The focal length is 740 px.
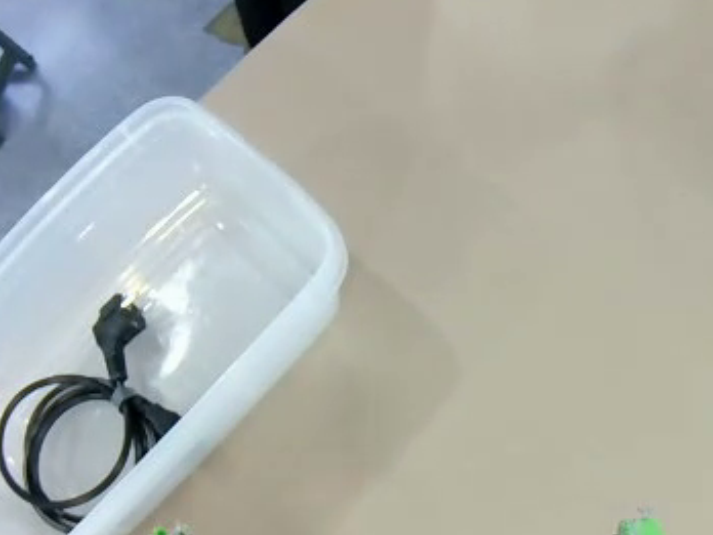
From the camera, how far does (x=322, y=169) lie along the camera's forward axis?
631 mm

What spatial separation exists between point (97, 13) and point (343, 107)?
1643mm

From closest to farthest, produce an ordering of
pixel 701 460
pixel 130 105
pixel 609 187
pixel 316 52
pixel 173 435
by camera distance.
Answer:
1. pixel 173 435
2. pixel 701 460
3. pixel 609 187
4. pixel 316 52
5. pixel 130 105

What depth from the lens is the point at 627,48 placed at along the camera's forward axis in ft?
2.086

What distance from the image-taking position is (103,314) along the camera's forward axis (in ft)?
1.846

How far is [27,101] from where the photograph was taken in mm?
1915

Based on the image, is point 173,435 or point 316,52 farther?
point 316,52

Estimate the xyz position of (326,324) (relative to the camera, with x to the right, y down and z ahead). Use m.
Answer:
(-0.023, 0.044, 0.572)

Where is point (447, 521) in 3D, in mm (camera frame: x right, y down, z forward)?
(65, 183, 511)

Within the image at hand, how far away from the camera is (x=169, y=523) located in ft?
1.771

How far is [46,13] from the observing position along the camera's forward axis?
2029 millimetres

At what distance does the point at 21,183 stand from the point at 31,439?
1.459m

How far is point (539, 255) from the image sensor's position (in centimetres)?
57.5

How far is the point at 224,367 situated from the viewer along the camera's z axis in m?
0.574

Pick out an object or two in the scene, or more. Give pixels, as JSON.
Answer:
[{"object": "clear rectangular plastic bin", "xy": [273, 183]}]

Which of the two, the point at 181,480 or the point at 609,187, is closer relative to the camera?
the point at 181,480

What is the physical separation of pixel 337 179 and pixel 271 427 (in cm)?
21.3

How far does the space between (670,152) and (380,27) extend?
289 mm
